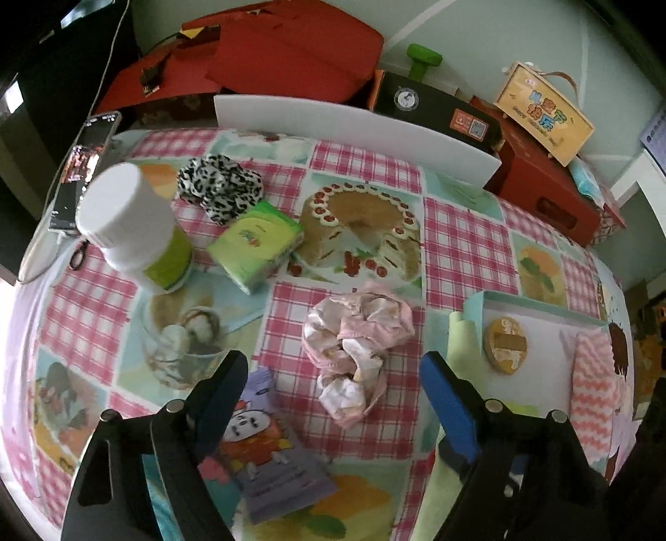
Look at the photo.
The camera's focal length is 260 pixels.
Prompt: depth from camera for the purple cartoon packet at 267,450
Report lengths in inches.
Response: 5 inches.

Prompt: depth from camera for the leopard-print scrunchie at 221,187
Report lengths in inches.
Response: 7 inches.

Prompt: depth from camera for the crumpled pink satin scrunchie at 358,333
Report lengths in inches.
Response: 6 inches.

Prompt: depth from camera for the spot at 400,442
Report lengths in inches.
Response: 6 inches.

